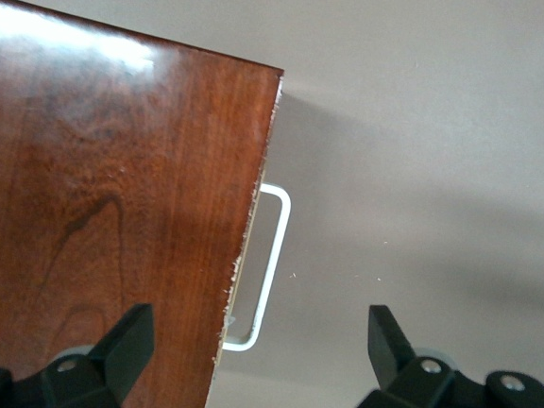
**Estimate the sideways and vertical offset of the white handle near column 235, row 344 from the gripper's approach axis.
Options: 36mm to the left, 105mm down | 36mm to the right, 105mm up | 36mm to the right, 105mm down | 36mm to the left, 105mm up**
36mm to the left, 105mm down

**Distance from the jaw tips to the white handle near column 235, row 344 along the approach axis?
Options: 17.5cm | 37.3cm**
17.5cm

